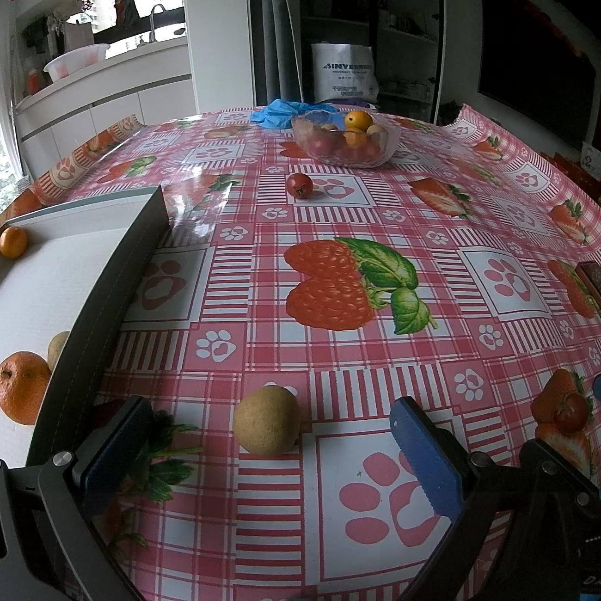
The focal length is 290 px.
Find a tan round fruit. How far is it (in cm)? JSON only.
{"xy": [267, 416], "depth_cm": 9.4}
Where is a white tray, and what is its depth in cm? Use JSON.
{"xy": [80, 238], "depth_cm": 21.2}
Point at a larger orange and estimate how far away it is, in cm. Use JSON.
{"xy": [29, 378], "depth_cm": 9.5}
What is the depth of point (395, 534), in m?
0.08
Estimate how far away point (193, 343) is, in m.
0.14
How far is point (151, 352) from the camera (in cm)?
13.8
